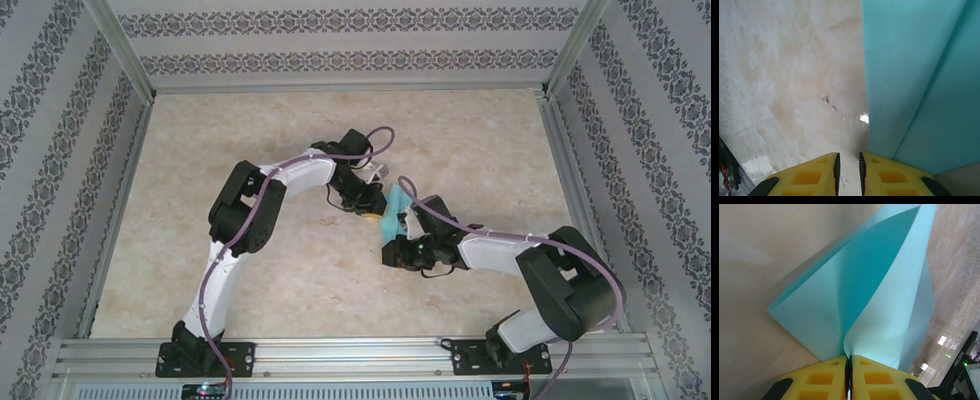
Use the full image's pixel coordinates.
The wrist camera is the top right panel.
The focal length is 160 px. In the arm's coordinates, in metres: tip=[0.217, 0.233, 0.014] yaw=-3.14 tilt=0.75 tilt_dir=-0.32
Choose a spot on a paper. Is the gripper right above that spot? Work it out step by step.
Paper: pixel (914, 81)
Spot straight below the gripper: (857, 155)
Offset right in the picture ≈ 0.030 m
Offset up in the picture ≈ 0.048 m
Picture right, in the arm's axes = (cos(yaw), sin(yaw)) = (cos(-3.14), sin(-3.14)) = (-1.000, -0.002)
Picture up, in the arm's axes = (-sin(yaw), cos(yaw)) = (0.002, -1.000)
Move = offset right * picture right + offset up * picture up = 0.030 * (-1.000, -0.002) + 0.048 * (0.002, -1.000) = (-0.030, -0.048) m
Goal = tip + move = (0.217, 0.233) + (-0.030, -0.048) = (0.187, 0.185) m
Distance to move = sqrt((-0.030)^2 + (-0.048)^2) = 0.057 m
Lined up (within 0.02 m)? 0.057 >= 0.02, so no
